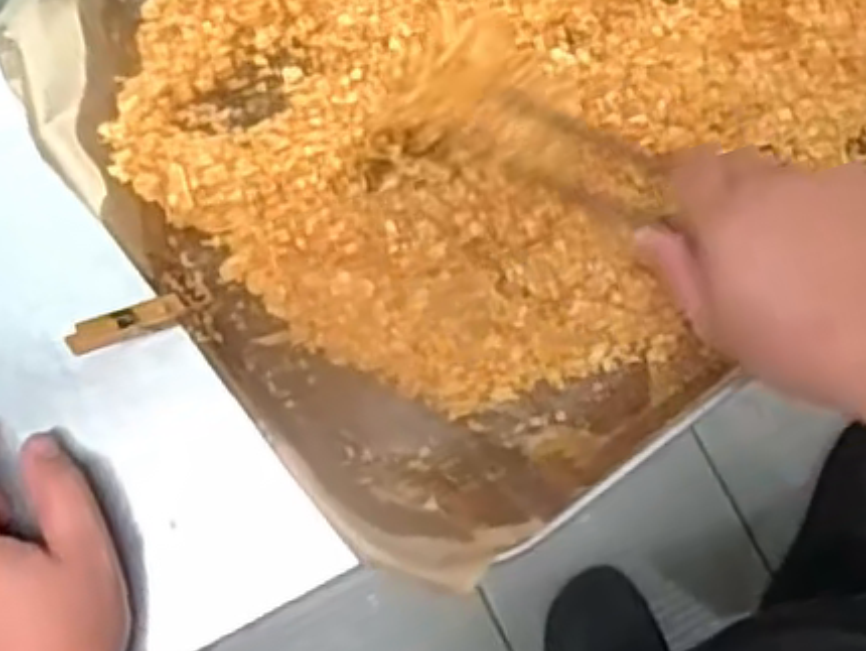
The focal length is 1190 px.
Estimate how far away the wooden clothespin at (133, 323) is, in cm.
52.4
